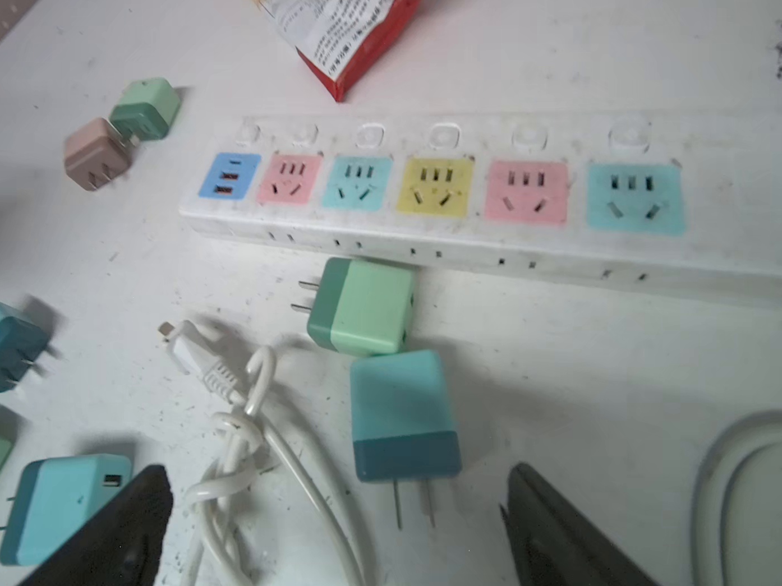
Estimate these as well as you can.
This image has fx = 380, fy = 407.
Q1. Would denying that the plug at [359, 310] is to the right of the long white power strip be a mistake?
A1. No.

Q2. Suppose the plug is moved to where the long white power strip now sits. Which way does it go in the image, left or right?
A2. Right.

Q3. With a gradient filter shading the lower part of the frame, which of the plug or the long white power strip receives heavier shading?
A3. The plug.

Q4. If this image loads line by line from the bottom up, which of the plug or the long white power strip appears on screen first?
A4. The plug.

